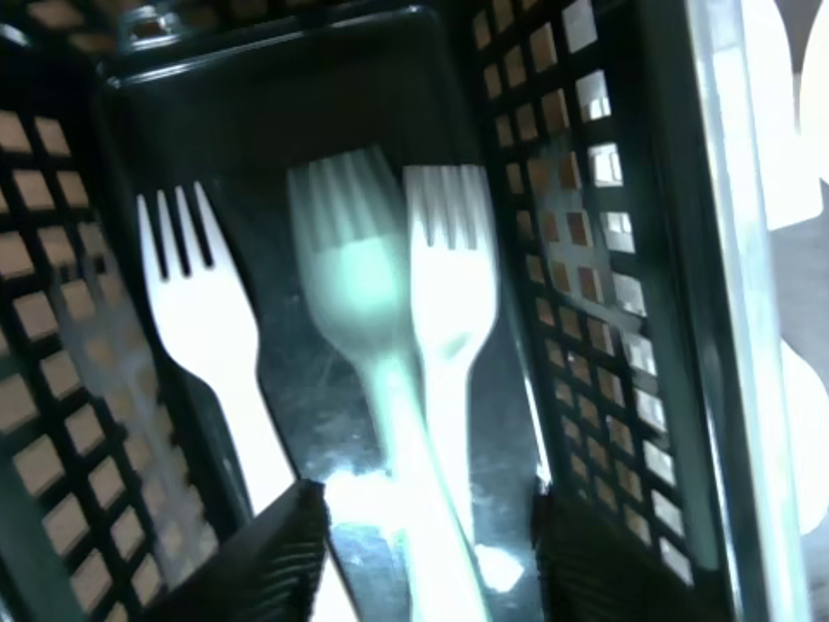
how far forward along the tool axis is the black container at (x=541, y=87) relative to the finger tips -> ~5.6 centimetres.
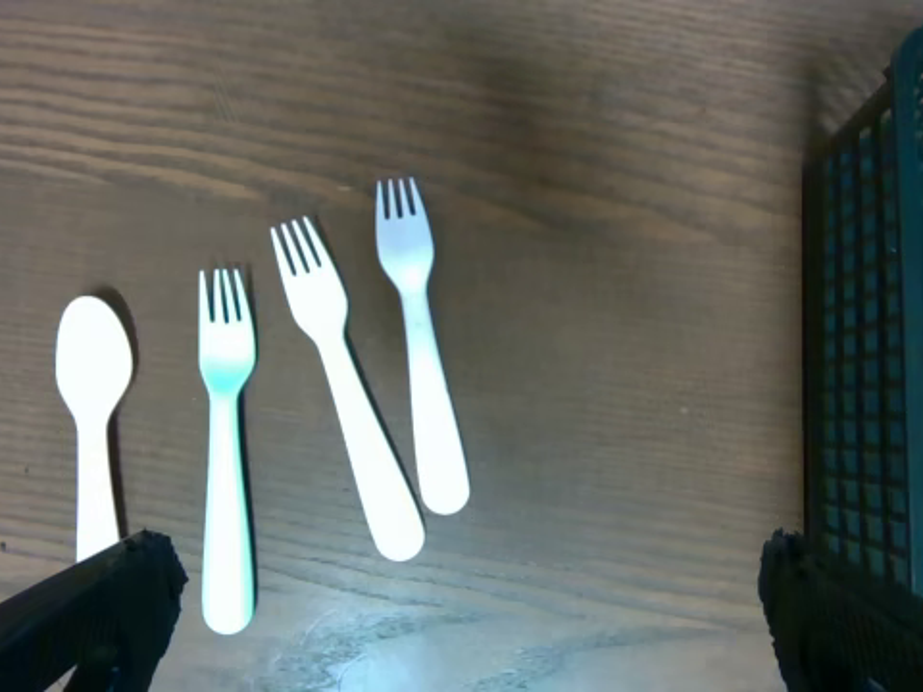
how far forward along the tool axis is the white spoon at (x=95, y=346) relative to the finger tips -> ~18.3 centimetres.
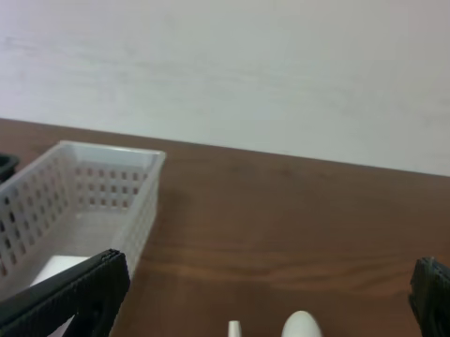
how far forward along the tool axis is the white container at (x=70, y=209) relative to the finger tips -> ~24.9 centimetres.
